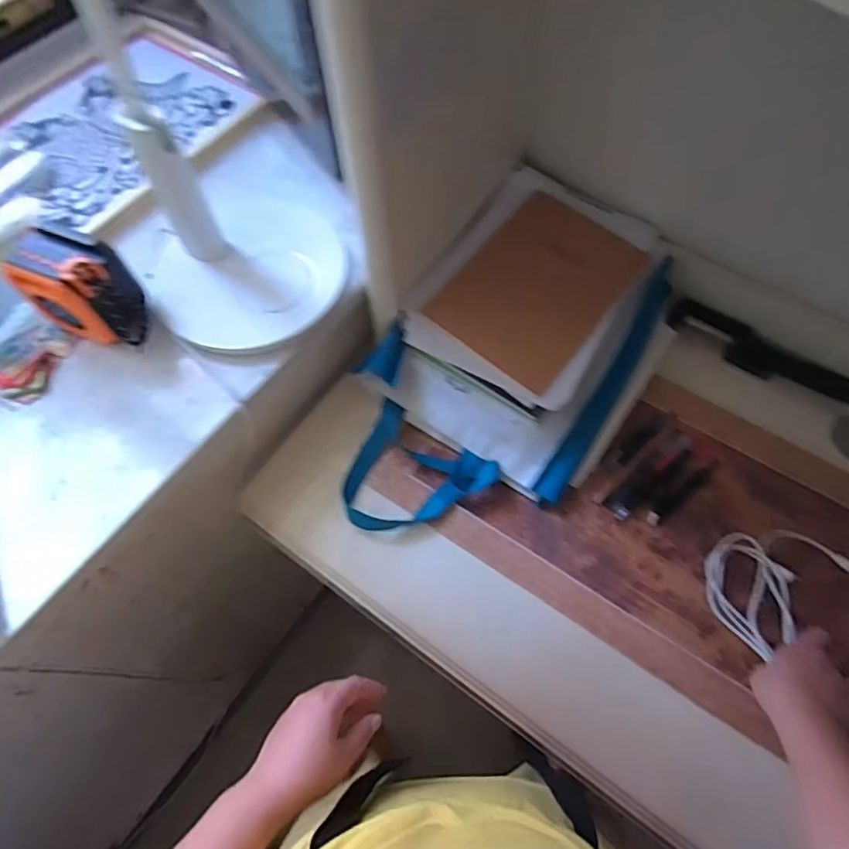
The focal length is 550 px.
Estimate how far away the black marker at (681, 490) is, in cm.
66.6
